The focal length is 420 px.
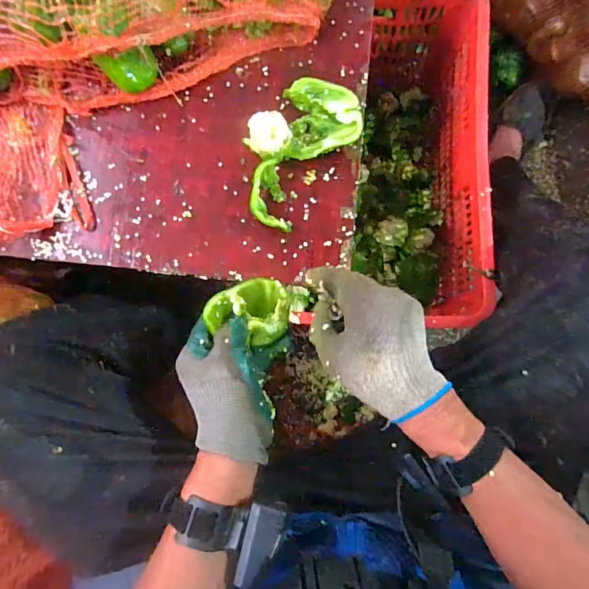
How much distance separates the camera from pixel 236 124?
535mm

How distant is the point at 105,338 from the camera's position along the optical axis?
515 mm

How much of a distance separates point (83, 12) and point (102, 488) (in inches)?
19.62

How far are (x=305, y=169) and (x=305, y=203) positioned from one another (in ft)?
0.142

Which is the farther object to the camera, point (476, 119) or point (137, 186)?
point (476, 119)

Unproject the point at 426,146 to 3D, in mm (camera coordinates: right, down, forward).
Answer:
(273, -307, 863)

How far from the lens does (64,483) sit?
0.395 metres

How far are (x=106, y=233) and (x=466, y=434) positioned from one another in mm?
459

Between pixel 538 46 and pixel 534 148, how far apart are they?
18.2 centimetres

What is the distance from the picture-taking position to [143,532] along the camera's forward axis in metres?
0.405

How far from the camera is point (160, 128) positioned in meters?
0.535

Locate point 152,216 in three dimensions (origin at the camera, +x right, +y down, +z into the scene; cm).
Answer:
(-17.8, -9.7, 52.3)

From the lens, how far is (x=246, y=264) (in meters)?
0.510

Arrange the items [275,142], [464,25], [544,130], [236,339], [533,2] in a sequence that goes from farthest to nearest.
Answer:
[544,130] > [533,2] > [464,25] > [275,142] > [236,339]

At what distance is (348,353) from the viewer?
38.0 centimetres

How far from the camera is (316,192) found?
0.518 meters

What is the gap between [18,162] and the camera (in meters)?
0.528

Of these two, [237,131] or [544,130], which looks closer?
[237,131]

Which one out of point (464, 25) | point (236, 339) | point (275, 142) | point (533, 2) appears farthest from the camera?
point (533, 2)

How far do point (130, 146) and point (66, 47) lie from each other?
118 millimetres

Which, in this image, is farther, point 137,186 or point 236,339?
point 137,186

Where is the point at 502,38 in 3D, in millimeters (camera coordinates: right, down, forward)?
(404, -497, 809)

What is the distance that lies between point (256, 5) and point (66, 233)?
0.361 m
